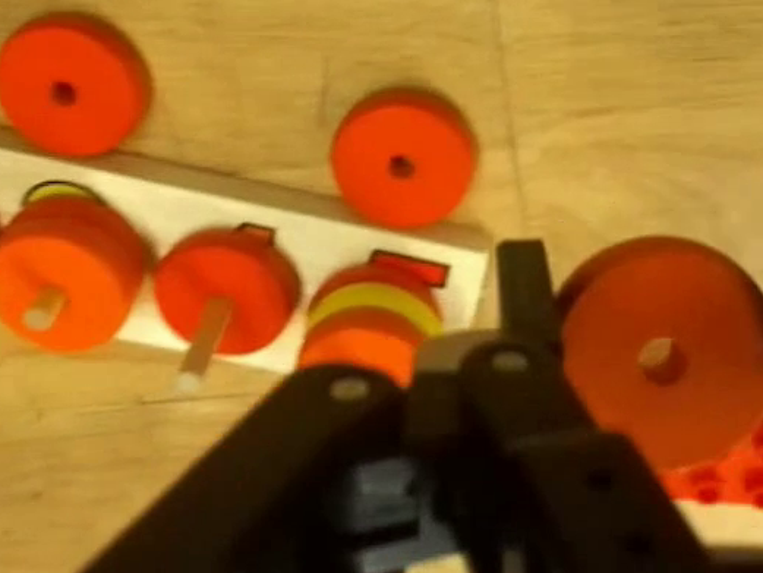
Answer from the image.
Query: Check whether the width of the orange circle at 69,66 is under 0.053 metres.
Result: yes
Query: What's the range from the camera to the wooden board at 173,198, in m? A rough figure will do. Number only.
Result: 0.28
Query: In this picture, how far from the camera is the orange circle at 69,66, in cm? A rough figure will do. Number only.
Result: 27
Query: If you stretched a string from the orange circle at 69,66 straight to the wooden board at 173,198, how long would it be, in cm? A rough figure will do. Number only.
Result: 4
